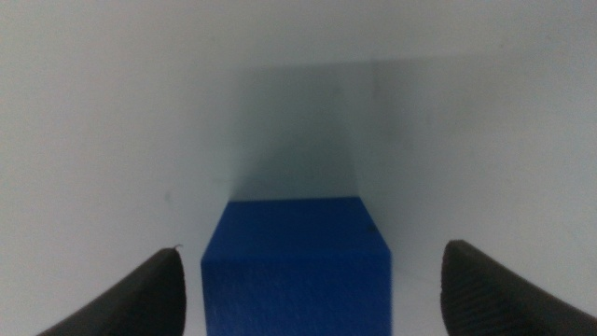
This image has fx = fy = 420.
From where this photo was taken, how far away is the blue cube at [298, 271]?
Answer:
4.5 in
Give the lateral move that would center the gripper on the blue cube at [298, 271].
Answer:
Left 0.2 in
